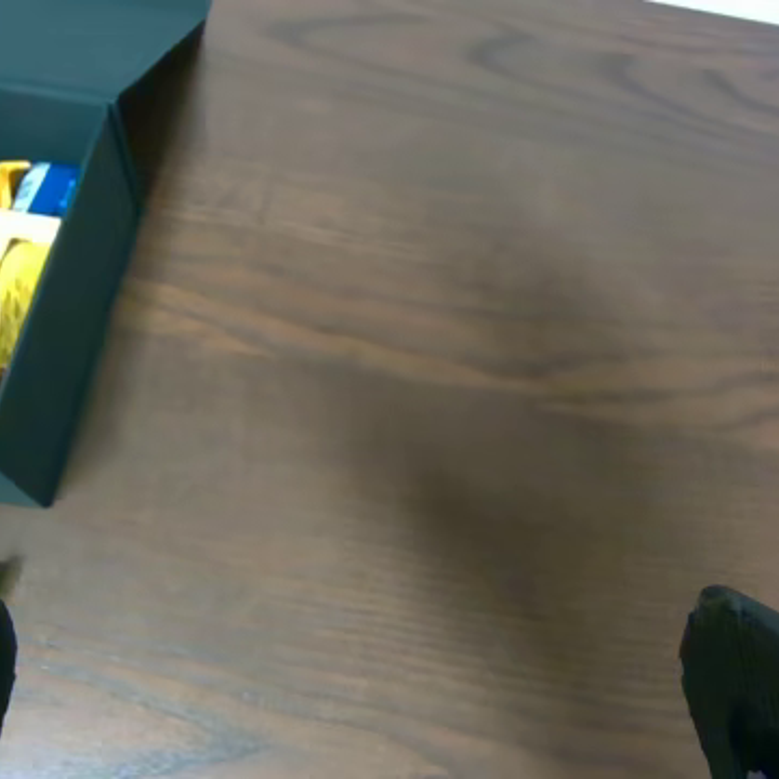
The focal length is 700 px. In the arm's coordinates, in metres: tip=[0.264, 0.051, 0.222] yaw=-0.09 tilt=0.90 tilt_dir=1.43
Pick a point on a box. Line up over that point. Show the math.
Box: at (74, 304)
Going straight down, the gripper lands at: (302, 711)
Offset right in the picture ≈ -0.114 m
Offset up in the picture ≈ 0.172 m
Picture right, in the arm's axes = (cos(yaw), sin(yaw)) = (cos(-0.09), sin(-0.09)) = (0.996, -0.090)
Picture up, in the arm's axes = (-sin(yaw), cos(yaw)) = (0.090, 0.996)
Move = offset right × picture right + offset up × picture up = -0.114 × (0.996, -0.090) + 0.172 × (0.090, 0.996) = (-0.098, 0.182) m
New position = tip + move = (0.264, 0.051) + (-0.098, 0.182) = (0.166, 0.233) m
Length of the move = √((-0.098)² + 0.182²) = 0.207 m
Already lined up (within 0.02 m)? 0.207 ≥ 0.02, so no
